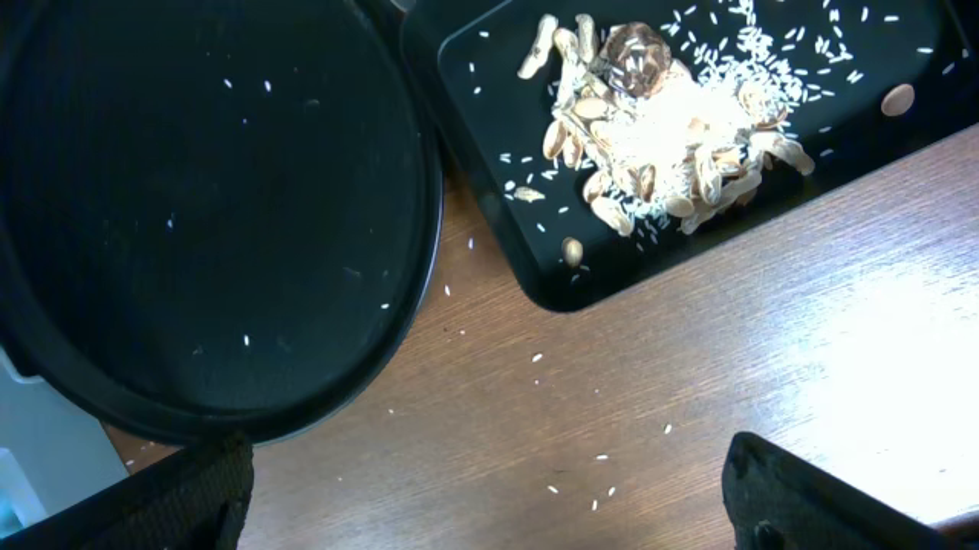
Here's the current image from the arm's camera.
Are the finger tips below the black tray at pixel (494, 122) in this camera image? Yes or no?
yes
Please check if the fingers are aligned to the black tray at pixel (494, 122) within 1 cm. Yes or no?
no
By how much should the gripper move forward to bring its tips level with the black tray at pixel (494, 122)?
approximately 9.4 in
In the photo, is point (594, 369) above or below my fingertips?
above
